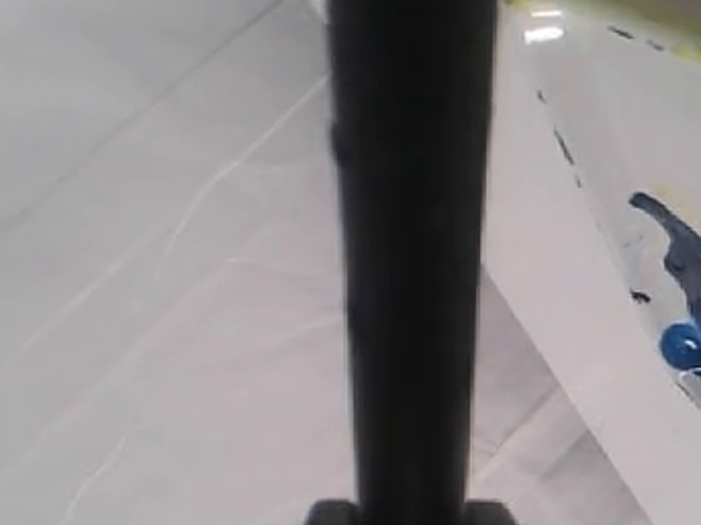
Q1. How far into the scene is pixel 330,340, counting from the camera?
A1. 648mm.

Q2. depth of pixel 43,237
A2. 550mm.

Q3. Is pixel 530,280 more remote from the camera than pixel 663,256? Yes or no?
A3. Yes.

Q4. Estimate how far from the lens pixel 150,82 is.
A4. 538mm.

Q5. Which one is deeper in the image, pixel 303,436 or pixel 70,201?
A5. Pixel 303,436.

